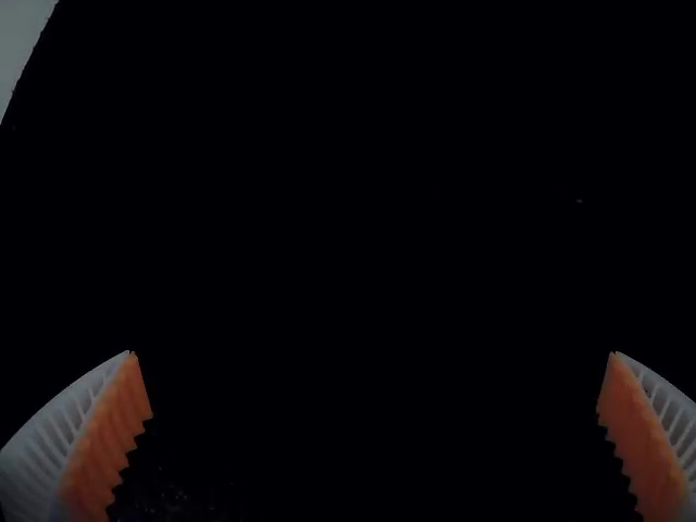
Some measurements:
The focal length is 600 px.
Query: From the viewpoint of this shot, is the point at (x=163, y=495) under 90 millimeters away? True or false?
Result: false
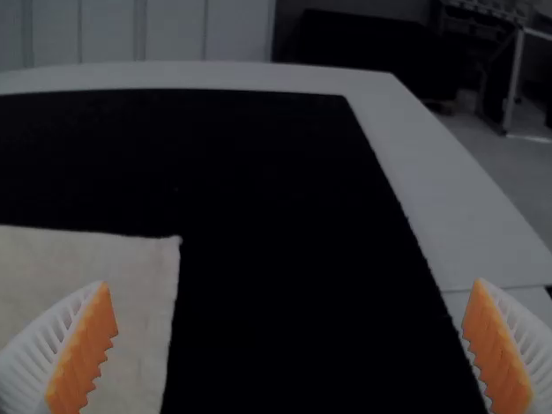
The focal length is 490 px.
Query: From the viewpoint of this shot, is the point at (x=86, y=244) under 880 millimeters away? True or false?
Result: true
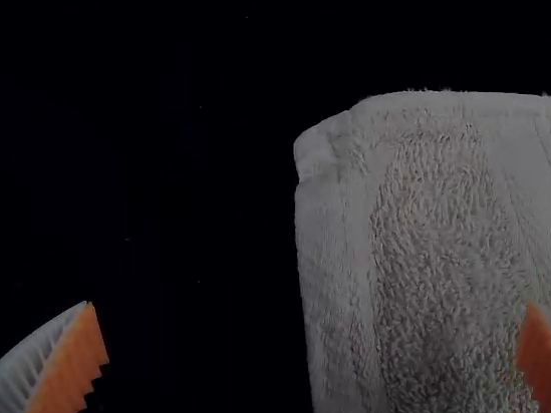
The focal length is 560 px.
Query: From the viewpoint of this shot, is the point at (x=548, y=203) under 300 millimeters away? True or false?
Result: true
